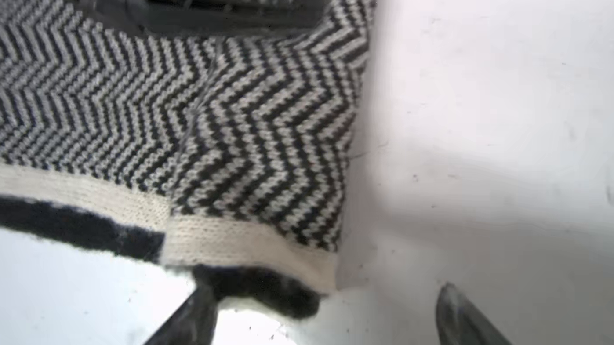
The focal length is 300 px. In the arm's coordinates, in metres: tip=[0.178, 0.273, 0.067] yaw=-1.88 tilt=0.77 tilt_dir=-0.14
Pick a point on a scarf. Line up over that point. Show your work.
Scarf: at (173, 107)
Where the gripper would land: (341, 273)
Gap right in the image: about -0.096 m
Gap up in the image: about 0.083 m
Image right, in the arm's axes = (cos(yaw), sin(yaw)) = (cos(-1.88), sin(-1.88)) = (-0.304, -0.953)
Image up, in the arm's axes = (-sin(yaw), cos(yaw)) = (0.953, -0.304)
Move = gap right * image right + gap up * image up = -0.096 * (-0.304, -0.953) + 0.083 * (0.953, -0.304) = (0.108, 0.066) m
Target = tip + move = (0.178, 0.273) + (0.108, 0.066) = (0.286, 0.339) m
Length of the move = sqrt(0.108^2 + 0.066^2) = 0.127 m
Already lined up (within 0.02 m)? 0.127 >= 0.02, so no
